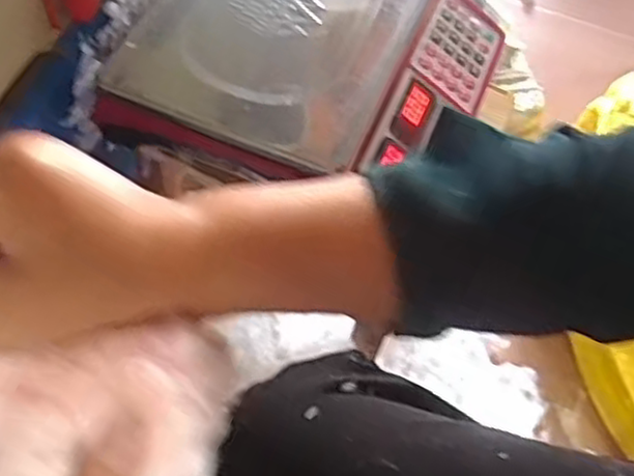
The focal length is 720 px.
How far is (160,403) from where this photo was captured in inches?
10.00

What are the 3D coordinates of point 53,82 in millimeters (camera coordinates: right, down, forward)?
(-225, -133, 599)

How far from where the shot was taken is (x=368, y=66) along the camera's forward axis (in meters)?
0.630

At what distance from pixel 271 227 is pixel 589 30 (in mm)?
1396

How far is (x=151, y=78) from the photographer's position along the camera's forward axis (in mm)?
588

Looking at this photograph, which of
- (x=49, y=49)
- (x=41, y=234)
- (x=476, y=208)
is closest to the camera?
(x=41, y=234)

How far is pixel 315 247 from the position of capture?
0.979ft

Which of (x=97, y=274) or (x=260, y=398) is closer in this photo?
(x=97, y=274)

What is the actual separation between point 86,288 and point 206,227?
0.167 feet

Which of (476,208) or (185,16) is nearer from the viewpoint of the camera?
(476,208)

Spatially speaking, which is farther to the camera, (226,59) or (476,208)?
(226,59)

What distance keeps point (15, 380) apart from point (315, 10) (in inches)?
19.17

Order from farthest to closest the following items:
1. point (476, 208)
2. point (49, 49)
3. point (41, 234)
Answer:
point (49, 49)
point (476, 208)
point (41, 234)

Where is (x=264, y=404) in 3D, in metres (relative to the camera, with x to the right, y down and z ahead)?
(-0.034, 0.105, 0.469)

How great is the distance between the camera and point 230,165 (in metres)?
0.622

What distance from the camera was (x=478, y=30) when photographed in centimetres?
73.4

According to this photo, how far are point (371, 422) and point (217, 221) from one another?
22.7cm

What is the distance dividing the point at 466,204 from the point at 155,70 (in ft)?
1.222

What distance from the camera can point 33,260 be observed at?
0.814 feet

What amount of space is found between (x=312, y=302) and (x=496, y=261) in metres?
0.076

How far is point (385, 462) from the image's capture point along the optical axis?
17.40 inches

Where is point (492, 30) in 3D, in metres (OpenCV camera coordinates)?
(0.183, -0.216, 0.744)

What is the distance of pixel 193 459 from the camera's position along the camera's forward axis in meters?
0.256
